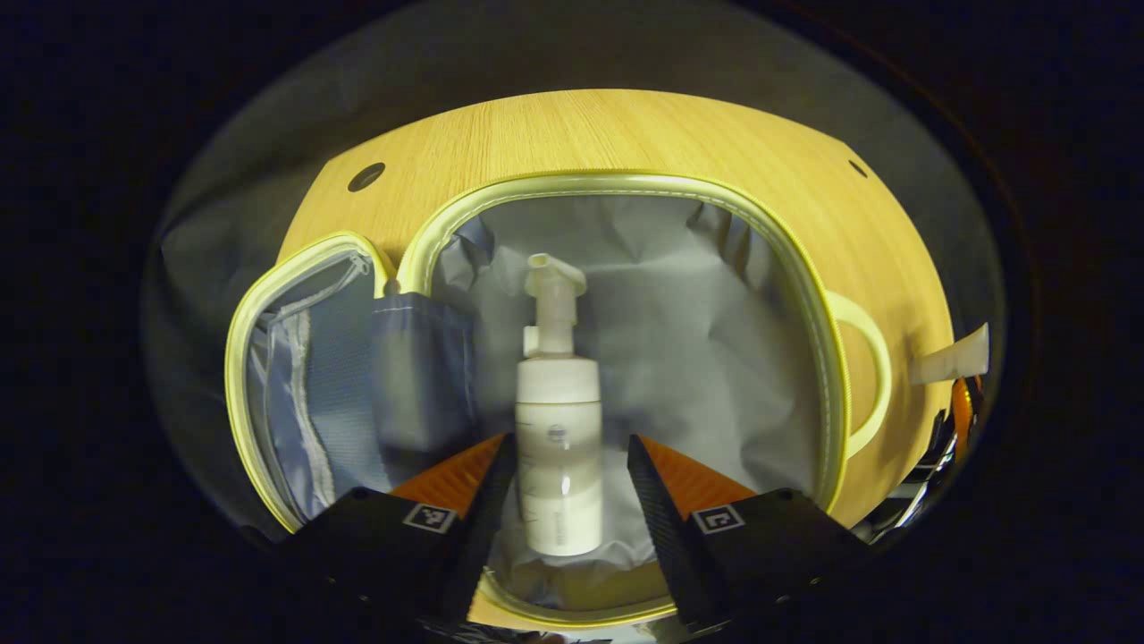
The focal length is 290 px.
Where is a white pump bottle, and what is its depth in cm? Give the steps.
Pixel: (558, 377)
Endpoints: (516, 405), (599, 404)
Apparent size = sqrt((599 - 516)^2 + (405 - 404)^2) = 83 px
Real size: about 3.9 cm
Depth = focal length * real size / apparent size = 290 * 3.9 / 83 = 13.6 cm
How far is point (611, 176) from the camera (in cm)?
14.4
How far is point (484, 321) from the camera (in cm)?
18.0
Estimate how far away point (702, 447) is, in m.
0.157
